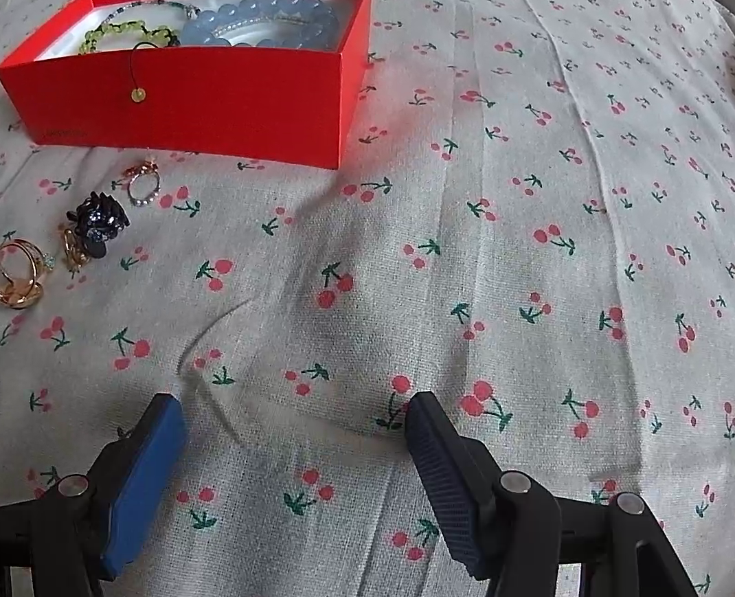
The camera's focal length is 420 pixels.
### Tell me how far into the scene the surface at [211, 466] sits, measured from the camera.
Looking through the camera, the surface at [211, 466] is about 10.6 centimetres away.

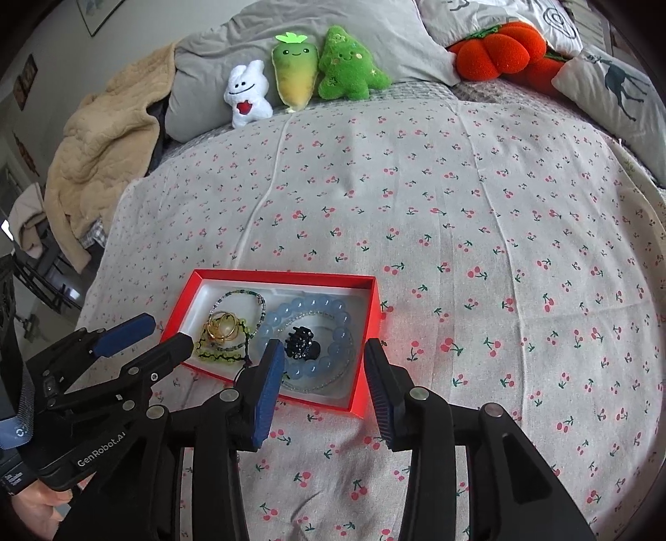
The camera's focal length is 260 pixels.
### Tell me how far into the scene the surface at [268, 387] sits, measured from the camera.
Looking through the camera, the surface at [268, 387] is about 8.6 centimetres away.

